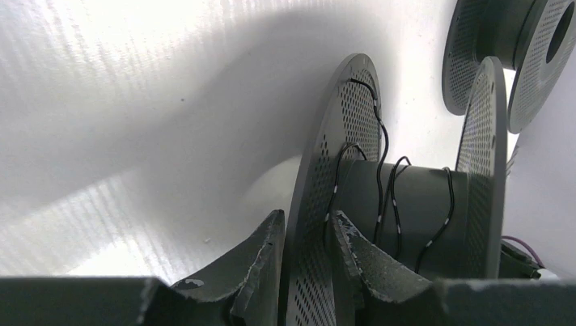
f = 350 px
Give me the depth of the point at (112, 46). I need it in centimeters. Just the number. 13.5
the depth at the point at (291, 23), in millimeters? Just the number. 187
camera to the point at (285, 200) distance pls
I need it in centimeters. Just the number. 23.8
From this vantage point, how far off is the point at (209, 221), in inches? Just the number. 7.8
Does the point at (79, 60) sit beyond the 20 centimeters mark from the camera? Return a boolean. false
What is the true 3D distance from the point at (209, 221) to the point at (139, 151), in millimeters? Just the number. 60
